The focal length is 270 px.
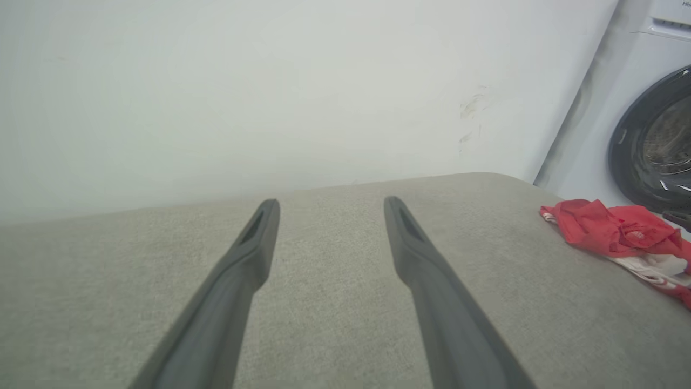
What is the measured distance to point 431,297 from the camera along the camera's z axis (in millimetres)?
68

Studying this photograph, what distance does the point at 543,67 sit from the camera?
797mm

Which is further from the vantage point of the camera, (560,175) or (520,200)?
(560,175)

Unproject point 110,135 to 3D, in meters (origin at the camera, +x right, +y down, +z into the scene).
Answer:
(-0.373, -0.080, 0.411)

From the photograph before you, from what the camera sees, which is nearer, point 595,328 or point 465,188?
point 595,328

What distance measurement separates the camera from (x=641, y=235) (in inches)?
12.55

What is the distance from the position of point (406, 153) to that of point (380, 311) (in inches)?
21.38

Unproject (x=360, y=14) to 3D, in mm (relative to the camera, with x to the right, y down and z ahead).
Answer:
(30, -326, 502)

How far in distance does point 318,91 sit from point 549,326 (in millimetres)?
494

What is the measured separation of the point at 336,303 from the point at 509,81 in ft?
2.724

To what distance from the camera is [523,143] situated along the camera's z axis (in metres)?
0.927

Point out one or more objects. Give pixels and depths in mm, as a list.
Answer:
- white wall [270,81]: 482 mm

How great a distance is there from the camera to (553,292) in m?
0.260

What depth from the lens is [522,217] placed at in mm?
397

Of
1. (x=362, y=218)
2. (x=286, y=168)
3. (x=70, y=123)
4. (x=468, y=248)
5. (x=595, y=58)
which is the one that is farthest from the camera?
(x=595, y=58)

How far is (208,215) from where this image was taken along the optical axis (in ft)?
1.059

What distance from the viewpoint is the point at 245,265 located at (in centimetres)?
7.3

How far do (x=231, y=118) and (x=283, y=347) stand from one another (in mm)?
412
